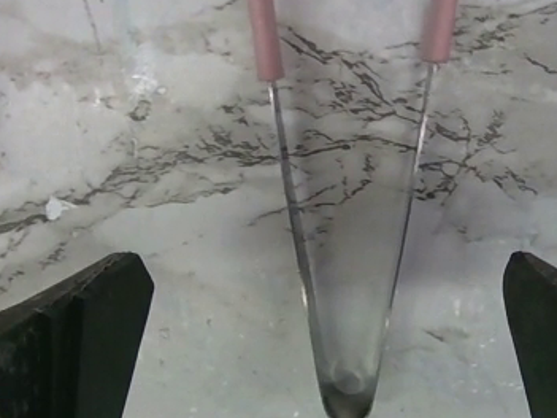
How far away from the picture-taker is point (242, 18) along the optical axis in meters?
0.197

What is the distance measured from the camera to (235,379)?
0.717ft

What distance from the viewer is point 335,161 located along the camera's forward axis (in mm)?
201

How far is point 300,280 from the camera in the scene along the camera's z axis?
210 mm

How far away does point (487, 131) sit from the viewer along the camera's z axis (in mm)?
193

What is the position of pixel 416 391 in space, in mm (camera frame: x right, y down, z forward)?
(47, 63, 211)

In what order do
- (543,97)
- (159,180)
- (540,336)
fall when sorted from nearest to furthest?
(540,336)
(543,97)
(159,180)

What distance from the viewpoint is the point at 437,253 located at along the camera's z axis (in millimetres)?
202

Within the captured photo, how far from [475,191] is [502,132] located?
0.021 meters

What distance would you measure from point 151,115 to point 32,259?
2.54 inches

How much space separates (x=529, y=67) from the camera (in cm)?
18.8

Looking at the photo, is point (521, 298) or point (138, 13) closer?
point (521, 298)

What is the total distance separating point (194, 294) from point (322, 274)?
4.4 cm

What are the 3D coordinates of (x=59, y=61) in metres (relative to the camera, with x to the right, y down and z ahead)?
(-0.070, -0.048, 0.206)

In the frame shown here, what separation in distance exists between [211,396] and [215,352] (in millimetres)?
16

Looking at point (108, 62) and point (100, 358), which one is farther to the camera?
point (108, 62)

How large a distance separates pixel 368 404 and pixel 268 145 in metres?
0.095

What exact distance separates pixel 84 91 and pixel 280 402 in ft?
0.403

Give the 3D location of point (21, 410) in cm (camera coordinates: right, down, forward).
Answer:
(-3.8, 3.0, 9.9)

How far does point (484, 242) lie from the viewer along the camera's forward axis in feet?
0.654

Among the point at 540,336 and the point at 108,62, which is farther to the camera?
the point at 108,62

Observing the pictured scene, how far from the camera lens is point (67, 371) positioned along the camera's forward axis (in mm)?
113

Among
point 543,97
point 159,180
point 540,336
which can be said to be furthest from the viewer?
point 159,180
